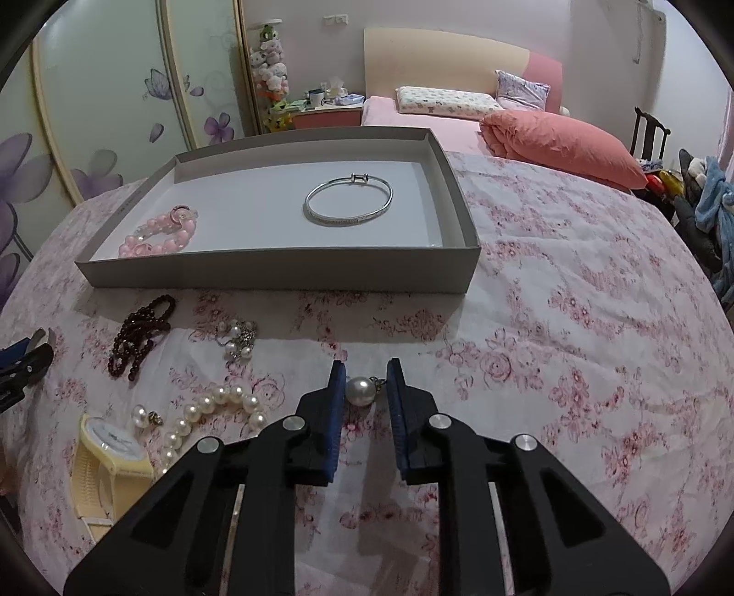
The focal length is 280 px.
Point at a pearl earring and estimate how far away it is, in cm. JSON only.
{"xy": [360, 391], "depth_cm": 12.1}
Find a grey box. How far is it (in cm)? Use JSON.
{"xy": [275, 271], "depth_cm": 15.0}
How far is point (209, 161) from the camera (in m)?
0.29
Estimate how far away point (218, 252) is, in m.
0.14
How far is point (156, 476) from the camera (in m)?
0.09
